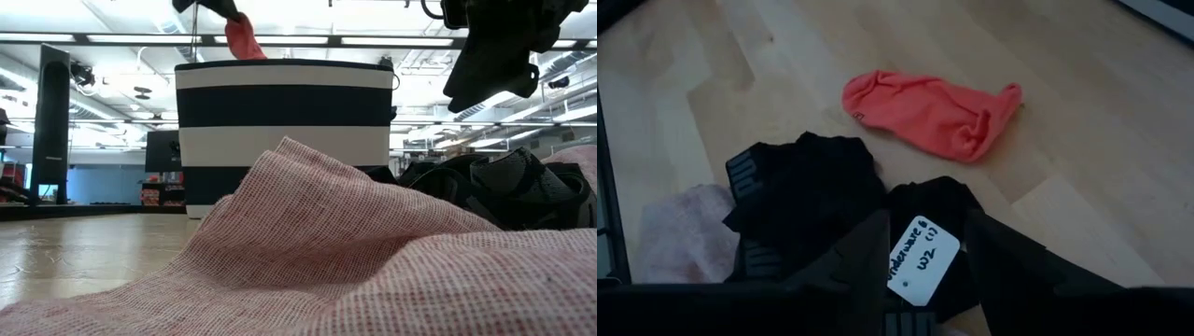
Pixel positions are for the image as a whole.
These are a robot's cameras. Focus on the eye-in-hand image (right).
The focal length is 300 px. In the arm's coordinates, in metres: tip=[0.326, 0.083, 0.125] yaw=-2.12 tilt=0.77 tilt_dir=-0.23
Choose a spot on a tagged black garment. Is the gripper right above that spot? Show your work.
Tagged black garment: pixel (806, 199)
Where the gripper would land: (959, 250)
Gap right in the image ≈ -0.109 m
Gap up in the image ≈ 0.038 m
Image right, in the arm's axes = (cos(yaw), sin(yaw)) = (cos(-2.12), sin(-2.12)) = (-0.522, -0.853)
Image up, in the arm's axes = (-sin(yaw), cos(yaw)) = (0.853, -0.522)
Move = gap right × image right + gap up × image up = -0.109 × (-0.522, -0.853) + 0.038 × (0.853, -0.522) = (0.089, 0.073) m
Goal = tip + move = (0.326, 0.083) + (0.089, 0.073) = (0.415, 0.156) m
Distance to move = √(0.089² + 0.073²) = 0.115 m
Lined up (within 0.02 m)? 0.115 ≥ 0.02, so no
